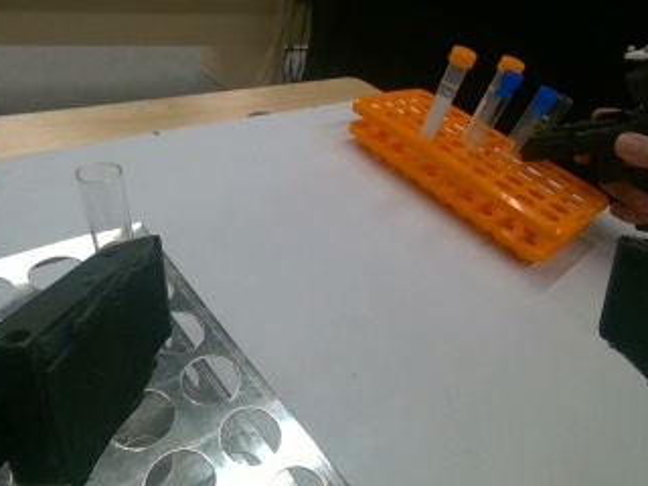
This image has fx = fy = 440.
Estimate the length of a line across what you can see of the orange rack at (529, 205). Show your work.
Real size ≈ 23.8 cm
Edges: (354, 106), (576, 234)
Apparent size = √((576 − 354)² + (234 − 106)²) = 256 px
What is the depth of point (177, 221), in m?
0.311
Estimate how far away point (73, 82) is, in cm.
180.1
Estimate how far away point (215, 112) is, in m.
0.496
